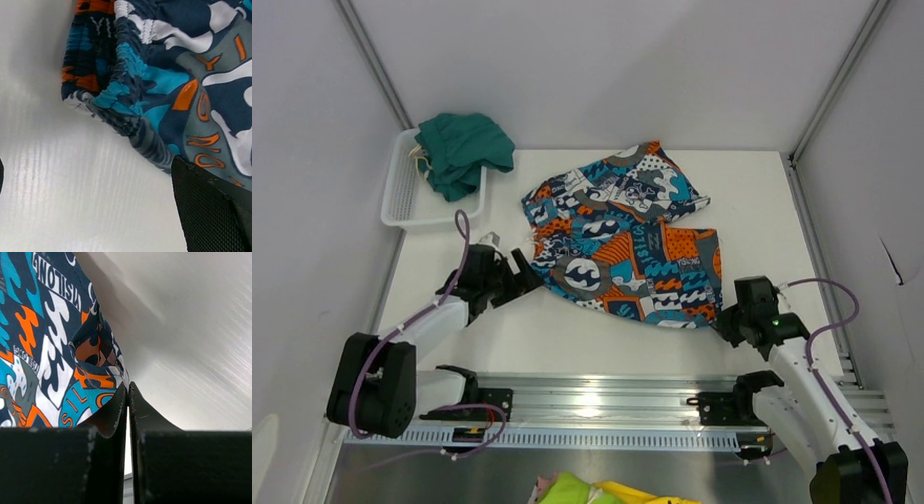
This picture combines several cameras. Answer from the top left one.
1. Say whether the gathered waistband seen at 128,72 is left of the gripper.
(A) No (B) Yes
(A)
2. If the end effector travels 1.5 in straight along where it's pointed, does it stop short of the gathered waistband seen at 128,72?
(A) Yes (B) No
(B)
